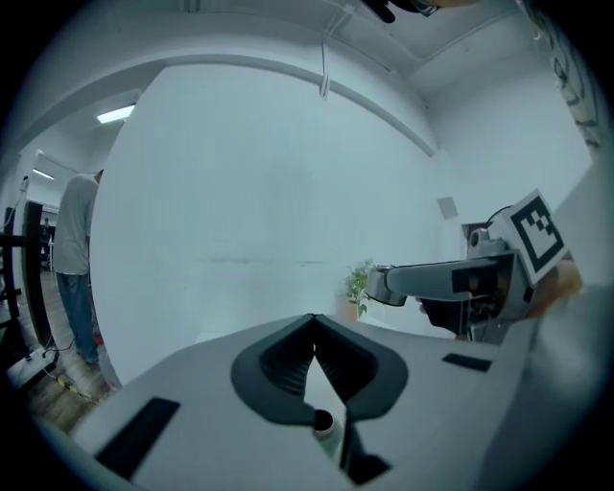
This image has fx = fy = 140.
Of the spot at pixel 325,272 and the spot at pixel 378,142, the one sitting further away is the spot at pixel 378,142.
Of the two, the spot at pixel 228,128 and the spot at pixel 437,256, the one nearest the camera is the spot at pixel 228,128.
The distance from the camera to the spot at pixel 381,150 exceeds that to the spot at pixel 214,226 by 12.5 inches.
